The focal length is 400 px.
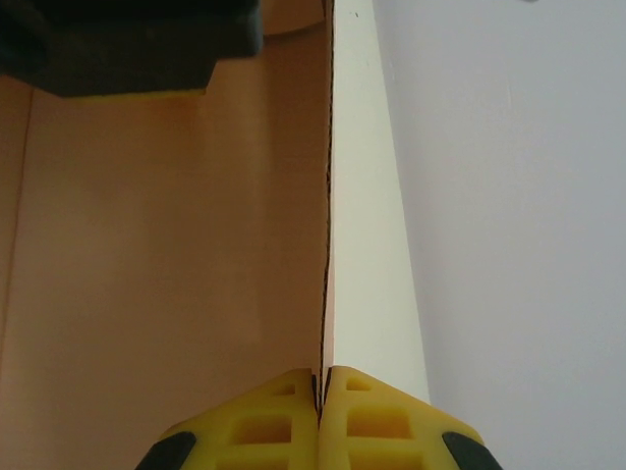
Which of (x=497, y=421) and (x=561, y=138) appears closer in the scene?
(x=561, y=138)

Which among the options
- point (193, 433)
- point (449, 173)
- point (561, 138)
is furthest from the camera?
point (449, 173)

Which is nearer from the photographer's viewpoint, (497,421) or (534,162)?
(534,162)

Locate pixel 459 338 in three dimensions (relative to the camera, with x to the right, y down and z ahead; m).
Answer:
(0.178, 0.126, 0.481)

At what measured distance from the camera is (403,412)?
70 mm

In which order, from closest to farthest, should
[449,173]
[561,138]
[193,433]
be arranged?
1. [193,433]
2. [561,138]
3. [449,173]

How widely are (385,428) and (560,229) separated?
0.41 meters

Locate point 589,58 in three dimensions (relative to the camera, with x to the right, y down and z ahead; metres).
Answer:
(0.248, -0.158, 0.353)

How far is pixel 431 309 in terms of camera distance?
487 millimetres

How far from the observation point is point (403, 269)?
17.92 inches

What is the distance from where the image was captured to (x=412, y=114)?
442 mm

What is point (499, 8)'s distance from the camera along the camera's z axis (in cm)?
37.9

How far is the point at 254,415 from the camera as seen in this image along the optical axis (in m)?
0.07

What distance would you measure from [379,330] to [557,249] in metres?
0.21

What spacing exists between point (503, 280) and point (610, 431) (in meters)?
0.20

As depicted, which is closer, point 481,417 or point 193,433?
point 193,433

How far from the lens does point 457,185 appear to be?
0.44 metres

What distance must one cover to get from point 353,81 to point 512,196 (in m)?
0.21

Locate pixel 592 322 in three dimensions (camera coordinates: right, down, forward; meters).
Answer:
(0.291, 0.091, 0.408)

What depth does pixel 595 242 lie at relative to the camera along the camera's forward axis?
389mm

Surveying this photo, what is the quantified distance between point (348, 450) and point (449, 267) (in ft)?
1.43

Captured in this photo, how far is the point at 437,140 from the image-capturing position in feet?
1.44

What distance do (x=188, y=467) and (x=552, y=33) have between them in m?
0.45
